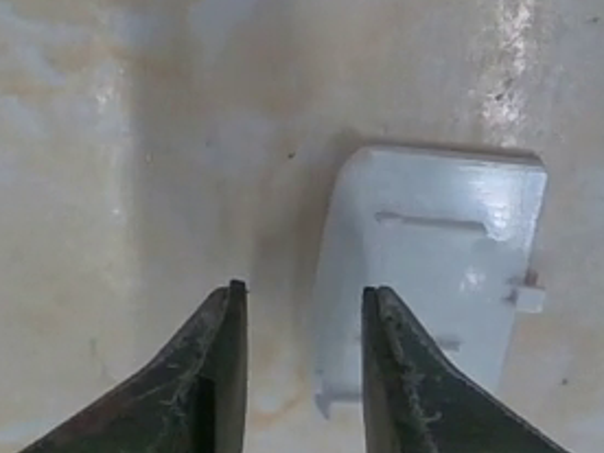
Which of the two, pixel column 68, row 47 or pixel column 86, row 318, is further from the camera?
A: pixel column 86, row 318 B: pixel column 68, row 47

A

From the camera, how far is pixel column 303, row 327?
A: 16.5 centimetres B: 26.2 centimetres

A

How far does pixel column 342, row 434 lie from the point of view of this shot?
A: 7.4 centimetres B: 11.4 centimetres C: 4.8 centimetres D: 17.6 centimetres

D

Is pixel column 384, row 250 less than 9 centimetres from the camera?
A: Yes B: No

B

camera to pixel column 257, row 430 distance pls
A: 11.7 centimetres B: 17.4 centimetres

B

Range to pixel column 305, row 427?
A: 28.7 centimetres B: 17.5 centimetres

B

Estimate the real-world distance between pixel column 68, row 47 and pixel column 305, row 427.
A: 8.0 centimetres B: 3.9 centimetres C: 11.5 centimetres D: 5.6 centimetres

A

